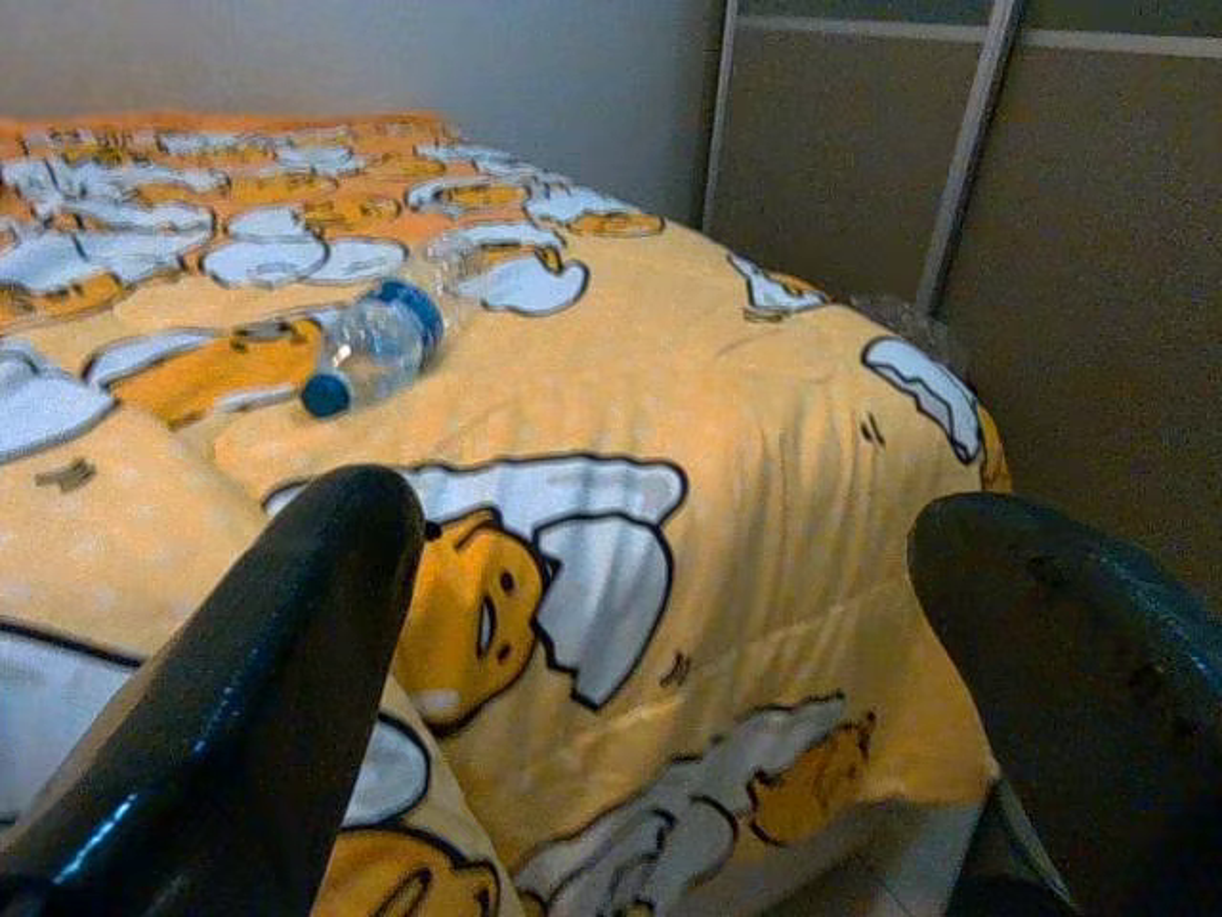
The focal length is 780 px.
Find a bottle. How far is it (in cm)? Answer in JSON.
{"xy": [388, 335], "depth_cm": 50.9}
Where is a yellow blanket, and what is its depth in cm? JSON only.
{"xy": [669, 658], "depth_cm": 46.4}
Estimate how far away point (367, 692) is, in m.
0.085
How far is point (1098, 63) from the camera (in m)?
1.071
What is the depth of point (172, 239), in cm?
76.8
